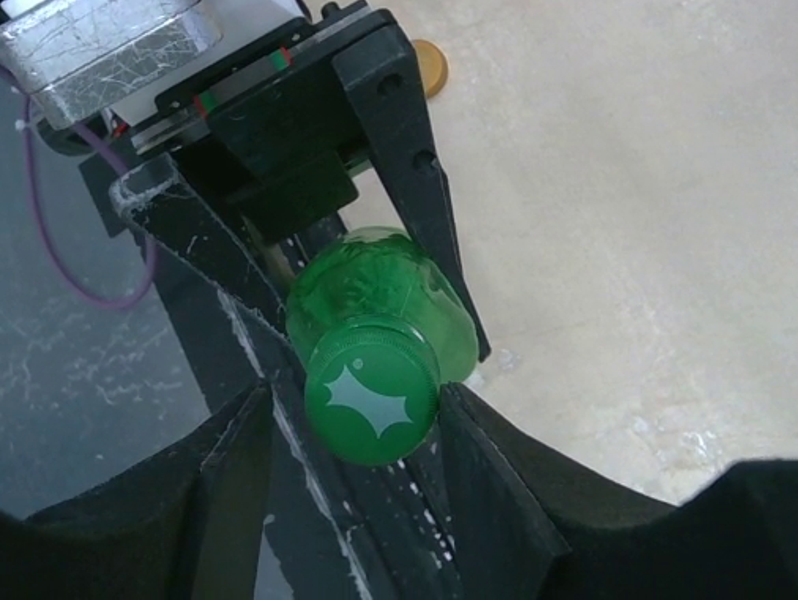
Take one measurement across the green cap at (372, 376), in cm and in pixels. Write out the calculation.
True size ≈ 3.0 cm
Edges: (372, 326), (372, 465)
Apparent size = 465 - 326 = 139 px
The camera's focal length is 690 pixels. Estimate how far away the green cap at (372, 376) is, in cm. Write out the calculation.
Distance from the camera = focal length × true size / apparent size = 690 × 3.0 / 139 = 14.9 cm
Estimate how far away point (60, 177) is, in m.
0.541
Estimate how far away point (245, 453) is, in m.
0.100
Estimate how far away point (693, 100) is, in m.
0.418
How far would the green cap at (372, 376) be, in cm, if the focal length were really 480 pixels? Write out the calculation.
Distance from the camera = focal length × true size / apparent size = 480 × 3.0 / 139 = 10.4 cm
